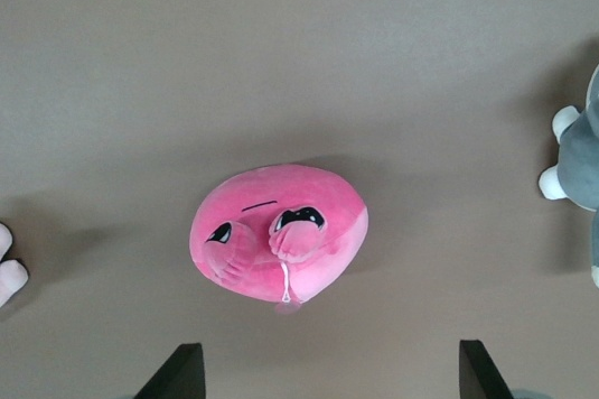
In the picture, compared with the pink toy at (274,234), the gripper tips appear lower.
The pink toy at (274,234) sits 20.5 cm from the gripper's fingertips.
